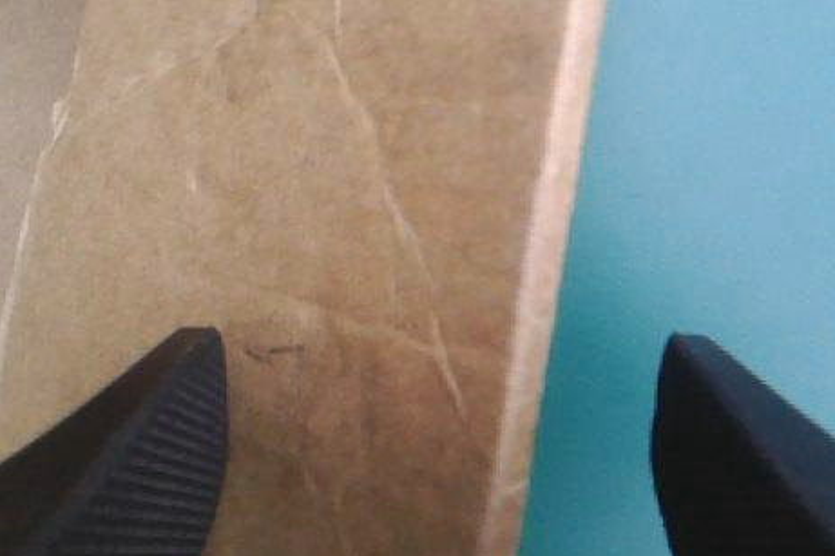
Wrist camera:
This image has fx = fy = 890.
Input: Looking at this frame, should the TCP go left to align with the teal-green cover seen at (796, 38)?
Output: Nope.
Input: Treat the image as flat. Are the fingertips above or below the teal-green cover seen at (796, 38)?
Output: Below.
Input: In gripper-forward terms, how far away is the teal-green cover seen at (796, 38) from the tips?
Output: 10.2 centimetres.
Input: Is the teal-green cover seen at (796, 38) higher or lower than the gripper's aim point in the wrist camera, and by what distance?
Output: Up: 2.6 centimetres.
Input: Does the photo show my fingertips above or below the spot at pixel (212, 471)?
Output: Above.
